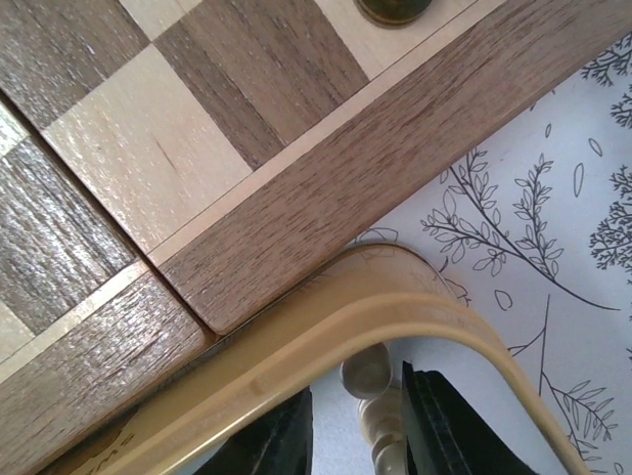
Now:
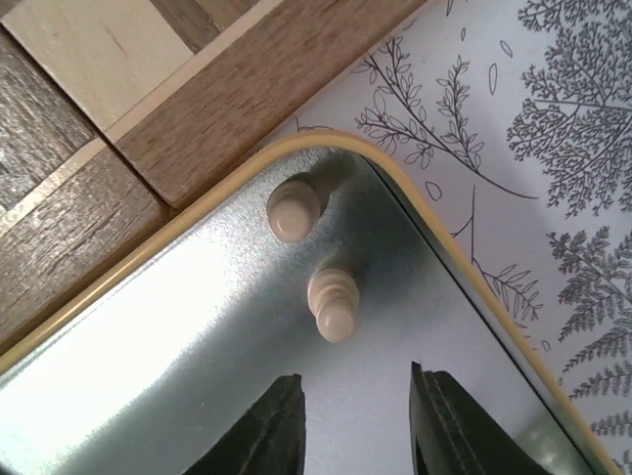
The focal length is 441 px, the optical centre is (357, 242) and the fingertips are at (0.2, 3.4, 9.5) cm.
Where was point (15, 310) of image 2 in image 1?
[38, 441]
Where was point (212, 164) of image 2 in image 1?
[266, 291]
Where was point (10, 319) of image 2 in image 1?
[32, 451]
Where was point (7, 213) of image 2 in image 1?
[36, 338]
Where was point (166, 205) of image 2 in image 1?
[211, 333]
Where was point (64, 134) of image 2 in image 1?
[103, 255]
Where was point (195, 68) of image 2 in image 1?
[254, 186]
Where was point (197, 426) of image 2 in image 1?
out of view
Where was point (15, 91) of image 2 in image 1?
[52, 207]
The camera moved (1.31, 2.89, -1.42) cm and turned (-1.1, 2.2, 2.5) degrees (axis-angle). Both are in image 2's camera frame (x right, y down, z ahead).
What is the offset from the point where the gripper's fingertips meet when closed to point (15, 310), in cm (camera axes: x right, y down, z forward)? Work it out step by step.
Match in image 1: (38, 441)
Lens distortion: small
With the camera's turn undone = (38, 441) rotated by (1.1, -2.2, -2.5) degrees = (24, 451)
Shift in y = 451 − 310 = 141 px
Pixels from centre = 451 − 242 = 209 px
Depth = (focal length × move down − pixels from centre × move ahead) ÷ shift = (441 × 2.89 − 209 × (-1.42)) ÷ 141 = (1274.49 − (-296.78)) ÷ 141 = 1571.27 ÷ 141 = 11.1 cm
Right of the camera = (x − centre x) × depth ÷ focal length = (15 − 357) × 11.1 ÷ 441 = -8.6 cm
Down from the camera = (y − centre y) × depth ÷ focal length = (310 − 242) × 11.1 ÷ 441 = 1.7 cm
From the fingertips = (right, down, depth) − fingertips = (-8.6, 1.7, 11.1) − (0.2, 3.4, 9.5) = (-8.8, -1.7, 1.6) cm
Would the fingertips close on that exact spot? no
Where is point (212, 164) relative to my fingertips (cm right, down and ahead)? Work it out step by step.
Match in image 1: (266, 291)
Lens distortion: small
With the camera's turn undone = (266, 291) rotated by (1.1, -2.2, -2.5) degrees = (250, 287)
Shift in y = 287 − 164 = 123 px
Pixels from centre = 287 − 242 = 45 px
Depth = (focal length × move down − pixels from centre × move ahead) ÷ shift = (441 × 2.89 − 45 × (-1.42)) ÷ 123 = (1274.49 − (-63.9)) ÷ 123 = 1338.39 ÷ 123 = 10.9 cm
Right of the camera = (x − centre x) × depth ÷ focal length = (212 − 357) × 10.9 ÷ 441 = -3.6 cm
Down from the camera = (y − centre y) × depth ÷ focal length = (164 − 242) × 10.9 ÷ 441 = -1.9 cm
From the fingertips = (right, down, depth) − fingertips = (-3.6, -1.9, 10.9) − (0.2, 3.4, 9.5) = (-3.8, -5.3, 1.4) cm
Would the fingertips close on that exact spot? no
